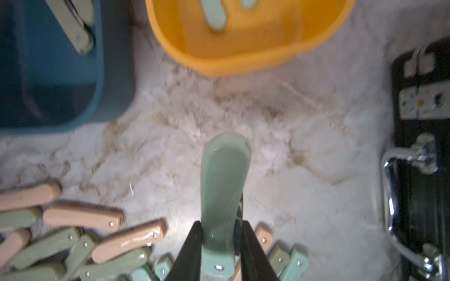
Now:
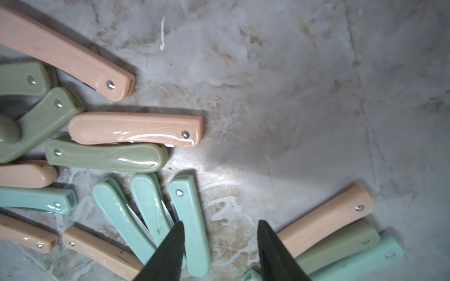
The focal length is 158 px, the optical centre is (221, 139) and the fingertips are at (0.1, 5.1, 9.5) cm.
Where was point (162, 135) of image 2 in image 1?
[143, 240]
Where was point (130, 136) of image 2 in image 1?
[126, 247]
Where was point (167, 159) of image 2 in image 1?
[150, 253]
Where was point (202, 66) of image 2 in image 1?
[154, 196]
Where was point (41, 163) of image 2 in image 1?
out of view
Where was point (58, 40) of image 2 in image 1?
[82, 213]
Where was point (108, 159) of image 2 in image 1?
[117, 266]
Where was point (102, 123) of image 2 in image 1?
[110, 245]
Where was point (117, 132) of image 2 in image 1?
[119, 248]
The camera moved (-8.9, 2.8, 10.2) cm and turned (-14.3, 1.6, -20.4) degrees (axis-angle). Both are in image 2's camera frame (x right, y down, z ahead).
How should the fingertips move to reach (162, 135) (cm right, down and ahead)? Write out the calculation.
Match in image 1: (143, 240)
Lens distortion: small
With the camera's turn undone = (143, 240) rotated by (14.3, -1.6, 20.4) degrees = (124, 163)
Disparity in x = 124 − 162 = -38 px
Pixels from centre = 124 − 221 = -97 px
Depth = (focal length × move right − pixels from centre × move ahead) ÷ disparity = (158 × (-8.9) − (-97) × 10.2) ÷ (-38) = (-1406.2 − (-989.4)) ÷ (-38) = -416.8 ÷ (-38) = 11.0 cm
Right of the camera = (x − centre x) × depth ÷ focal length = (162 − 221) × 11.0 ÷ 158 = -4.1 cm
Down from the camera = (y − centre y) × depth ÷ focal length = (135 − 139) × 11.0 ÷ 158 = -0.3 cm
From the fingertips = (right, down, depth) − fingertips = (-4.1, -0.3, 11.0) − (0.1, 5.1, 9.5) = (-4.2, -5.4, 1.5) cm
Is that point where the fingertips would close? no
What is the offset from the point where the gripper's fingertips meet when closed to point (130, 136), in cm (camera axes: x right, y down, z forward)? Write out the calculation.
Match in image 1: (126, 247)
Lens distortion: small, but non-square pixels can throw off triangulation
Depth ≈ 11.3 cm
Right of the camera = (x − centre x) × depth ÷ focal length = (130 − 221) × 11.3 ÷ 158 = -6.5 cm
Down from the camera = (y − centre y) × depth ÷ focal length = (136 − 139) × 11.3 ÷ 158 = -0.2 cm
From the fingertips = (right, down, depth) − fingertips = (-6.5, -0.2, 11.3) − (0.1, 5.1, 9.5) = (-6.6, -5.3, 1.8) cm
Is that point where the fingertips would close? no
